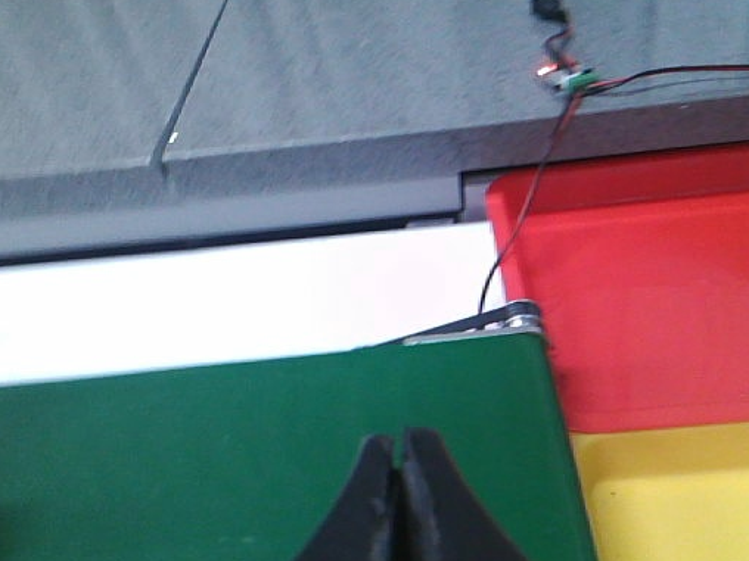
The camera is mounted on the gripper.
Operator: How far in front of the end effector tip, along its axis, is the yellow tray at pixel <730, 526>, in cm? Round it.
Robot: 20 cm
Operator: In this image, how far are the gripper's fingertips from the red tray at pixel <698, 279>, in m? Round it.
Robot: 0.44 m
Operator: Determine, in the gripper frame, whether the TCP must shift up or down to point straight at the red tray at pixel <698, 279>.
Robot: down
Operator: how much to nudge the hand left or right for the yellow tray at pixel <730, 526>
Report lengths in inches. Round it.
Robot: 7 in right
